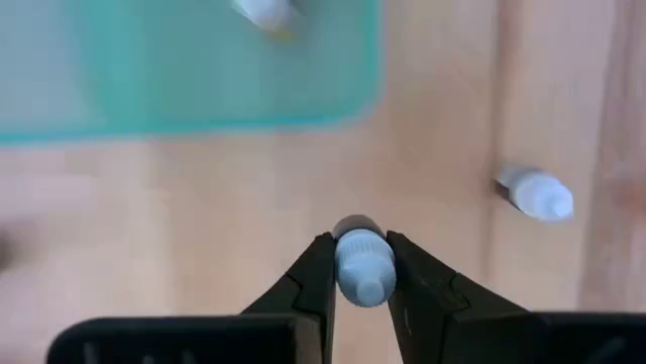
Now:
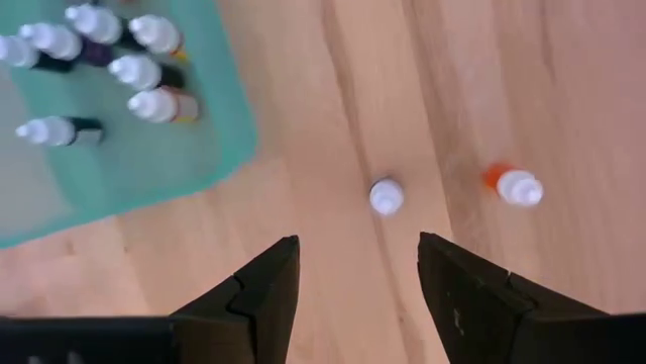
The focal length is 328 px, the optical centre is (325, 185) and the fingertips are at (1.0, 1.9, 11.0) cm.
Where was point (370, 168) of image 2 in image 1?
[501, 152]
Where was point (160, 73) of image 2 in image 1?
out of view
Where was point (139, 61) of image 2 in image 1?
out of view
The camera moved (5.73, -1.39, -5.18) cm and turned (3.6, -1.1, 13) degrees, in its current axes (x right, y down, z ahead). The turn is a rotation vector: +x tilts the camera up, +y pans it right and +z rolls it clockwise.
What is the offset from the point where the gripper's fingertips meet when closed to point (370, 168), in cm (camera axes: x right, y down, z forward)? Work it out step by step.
Same point in image 1: (501, 152)
Lens distortion: small
With the camera's turn undone = (501, 152) rotated by (-3.6, 1.1, -13) degrees = (498, 133)
Shift in x = 498 - 370 = 128 px
Pixels from centre = 498 - 325 = 173 px
Depth = (focal length · move right - pixels from centre · move ahead) / shift = (328 · 5.73 - 173 · (-5.18)) / 128 = (1879.44 - (-896.14)) / 128 = 2775.58 / 128 = 21.7 cm
Right of the camera = (x - centre x) · depth / focal length = (370 - 325) · 21.7 / 328 = 3.0 cm
Down from the camera = (y - centre y) · depth / focal length = (168 - 185) · 21.7 / 328 = -1.1 cm
From the fingertips = (right, down, depth) - fingertips = (3.0, -1.1, 21.7) - (1.0, 1.9, 11.0) = (2.0, -3.0, 10.7) cm
Is that point where the fingertips would close? no
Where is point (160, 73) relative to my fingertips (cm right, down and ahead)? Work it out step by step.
Same point in image 1: out of view, so can't triangulate
Depth ≈ 19.6 cm
Right of the camera ≈ -10.0 cm
Down from the camera ≈ -6.8 cm
From the fingertips = (right, down, depth) - fingertips = (-10.0, -6.8, 19.6) - (1.0, 1.9, 11.0) = (-11.0, -8.7, 8.6) cm
Is that point where the fingertips would close? no
